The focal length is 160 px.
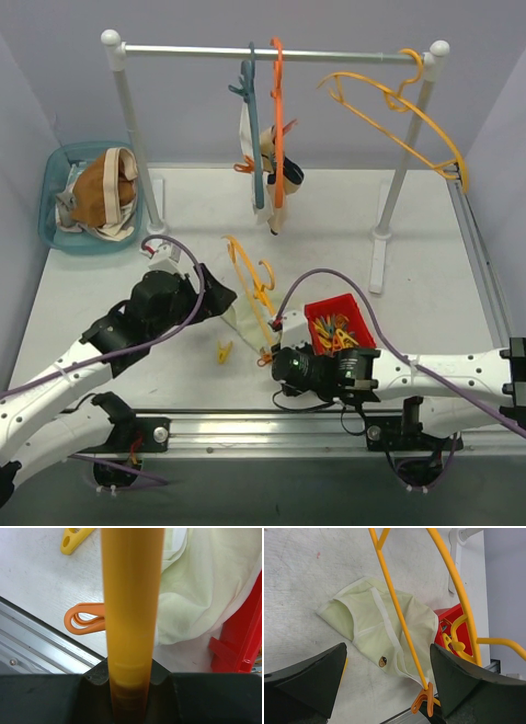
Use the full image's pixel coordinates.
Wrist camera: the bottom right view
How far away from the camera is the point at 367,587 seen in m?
0.311

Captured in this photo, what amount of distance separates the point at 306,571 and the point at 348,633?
0.384 feet

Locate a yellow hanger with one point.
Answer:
[399,618]

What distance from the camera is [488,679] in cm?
6.6

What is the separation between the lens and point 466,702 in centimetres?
7.6

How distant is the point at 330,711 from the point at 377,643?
21.3 cm

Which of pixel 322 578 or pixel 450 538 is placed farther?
pixel 450 538

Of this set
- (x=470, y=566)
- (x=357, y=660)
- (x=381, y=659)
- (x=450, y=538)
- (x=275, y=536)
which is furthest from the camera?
(x=470, y=566)

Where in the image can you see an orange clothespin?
(430,701)

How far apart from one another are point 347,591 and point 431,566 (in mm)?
258

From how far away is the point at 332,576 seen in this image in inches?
10.69

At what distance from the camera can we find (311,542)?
25.2 cm

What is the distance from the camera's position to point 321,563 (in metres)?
0.260

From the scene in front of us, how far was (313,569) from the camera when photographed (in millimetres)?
253

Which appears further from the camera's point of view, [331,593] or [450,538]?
[450,538]

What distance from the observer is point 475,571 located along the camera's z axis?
59.4 cm

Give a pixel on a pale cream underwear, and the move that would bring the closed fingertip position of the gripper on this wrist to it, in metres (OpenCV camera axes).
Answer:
(383, 628), offset (-0.017, -0.016, 0.183)

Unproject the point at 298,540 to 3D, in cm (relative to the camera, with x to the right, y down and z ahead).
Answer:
(-14.4, -13.3, 24.0)

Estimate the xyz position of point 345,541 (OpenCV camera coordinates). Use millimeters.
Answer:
(-87, -154, 286)

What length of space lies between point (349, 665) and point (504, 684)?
26.7 centimetres
